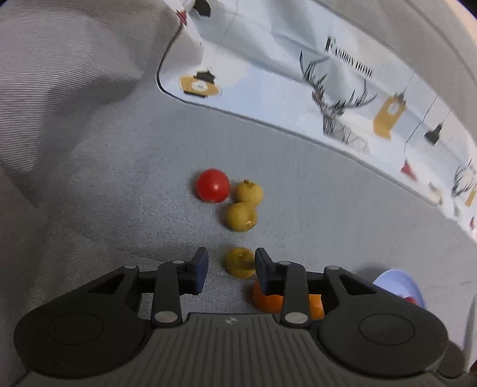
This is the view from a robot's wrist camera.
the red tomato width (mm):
33
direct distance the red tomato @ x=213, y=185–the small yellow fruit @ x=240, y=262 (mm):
70
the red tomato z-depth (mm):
195
